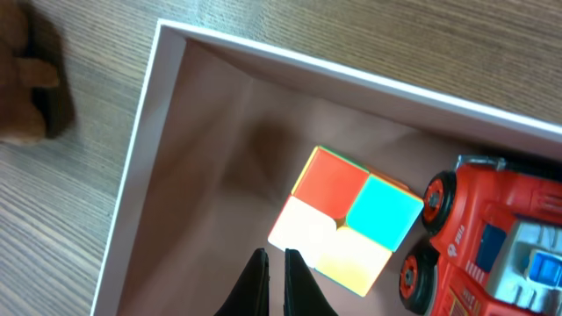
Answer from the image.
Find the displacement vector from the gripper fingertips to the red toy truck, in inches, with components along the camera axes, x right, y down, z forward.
3.1, 0.3, 0.4
